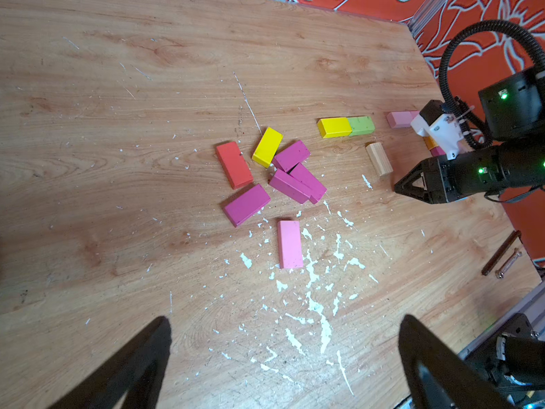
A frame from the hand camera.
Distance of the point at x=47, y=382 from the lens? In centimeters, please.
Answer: roughly 21.7 centimeters
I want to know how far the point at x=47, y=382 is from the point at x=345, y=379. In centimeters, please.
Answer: roughly 30.7 centimeters
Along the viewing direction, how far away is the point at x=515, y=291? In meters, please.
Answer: roughly 0.437 meters
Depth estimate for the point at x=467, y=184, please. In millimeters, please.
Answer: roughly 314 millimeters
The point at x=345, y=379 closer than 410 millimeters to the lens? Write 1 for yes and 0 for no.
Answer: 1
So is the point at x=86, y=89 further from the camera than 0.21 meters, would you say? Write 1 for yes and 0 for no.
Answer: 1
